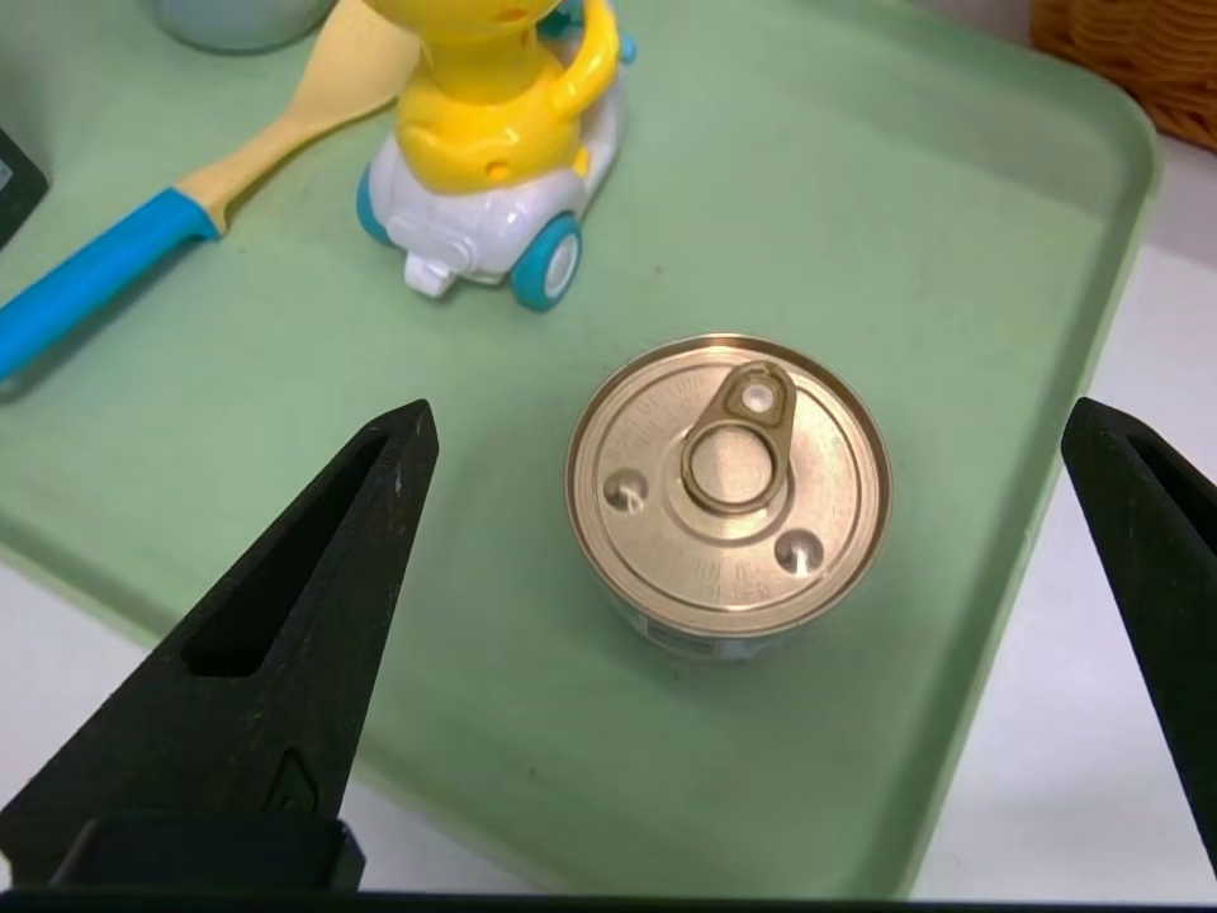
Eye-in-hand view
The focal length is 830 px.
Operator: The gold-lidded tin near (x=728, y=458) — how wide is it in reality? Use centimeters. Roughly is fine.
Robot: 7 cm
